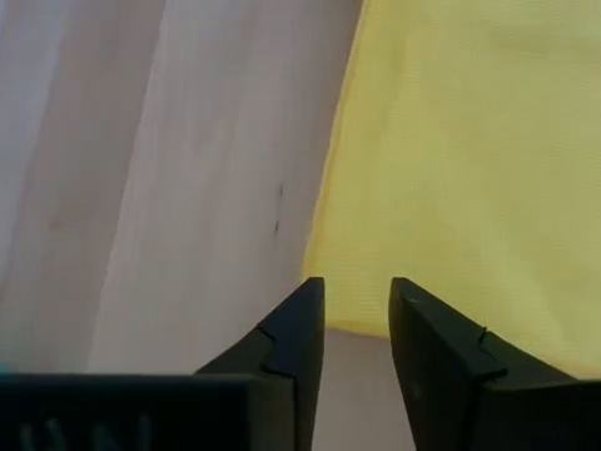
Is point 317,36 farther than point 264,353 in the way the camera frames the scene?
Yes

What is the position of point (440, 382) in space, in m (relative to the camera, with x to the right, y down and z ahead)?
(0.025, 0.028, 0.070)

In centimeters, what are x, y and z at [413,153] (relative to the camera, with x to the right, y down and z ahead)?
(5.2, -3.3, 18.3)

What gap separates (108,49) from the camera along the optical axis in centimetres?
20.5

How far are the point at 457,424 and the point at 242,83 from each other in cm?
17.4

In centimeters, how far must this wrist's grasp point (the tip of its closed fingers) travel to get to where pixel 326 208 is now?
8.0

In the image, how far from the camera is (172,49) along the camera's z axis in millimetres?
202

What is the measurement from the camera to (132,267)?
7.39 inches

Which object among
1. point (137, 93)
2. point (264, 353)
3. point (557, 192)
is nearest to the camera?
point (264, 353)

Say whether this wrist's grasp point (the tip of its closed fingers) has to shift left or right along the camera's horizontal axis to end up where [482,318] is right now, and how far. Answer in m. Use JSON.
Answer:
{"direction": "right", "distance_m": 0.063}

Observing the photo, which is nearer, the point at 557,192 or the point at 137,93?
the point at 557,192

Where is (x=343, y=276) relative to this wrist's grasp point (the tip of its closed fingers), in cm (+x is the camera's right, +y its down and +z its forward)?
(0.3, 0.2, 7.0)

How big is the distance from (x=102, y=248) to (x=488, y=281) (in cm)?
17.5

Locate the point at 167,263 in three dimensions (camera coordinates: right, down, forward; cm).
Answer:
(-6.0, 1.7, 18.7)

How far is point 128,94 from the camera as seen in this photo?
20.0 centimetres

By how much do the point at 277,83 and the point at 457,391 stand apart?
16.5 cm

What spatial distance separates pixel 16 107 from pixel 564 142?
10.27 inches

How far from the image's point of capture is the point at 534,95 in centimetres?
18.2

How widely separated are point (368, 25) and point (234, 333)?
0.515 feet

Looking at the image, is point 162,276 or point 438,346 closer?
point 438,346

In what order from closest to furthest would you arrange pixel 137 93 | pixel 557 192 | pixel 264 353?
pixel 264 353 < pixel 557 192 < pixel 137 93

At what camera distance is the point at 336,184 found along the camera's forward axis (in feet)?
0.605

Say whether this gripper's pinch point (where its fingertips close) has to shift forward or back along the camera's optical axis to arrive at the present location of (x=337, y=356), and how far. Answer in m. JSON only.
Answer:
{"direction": "forward", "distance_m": 0.065}

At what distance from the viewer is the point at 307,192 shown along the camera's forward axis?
0.185 metres

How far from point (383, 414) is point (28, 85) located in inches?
8.98

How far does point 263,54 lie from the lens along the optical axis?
197mm

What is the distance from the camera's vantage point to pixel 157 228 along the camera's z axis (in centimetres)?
18.9
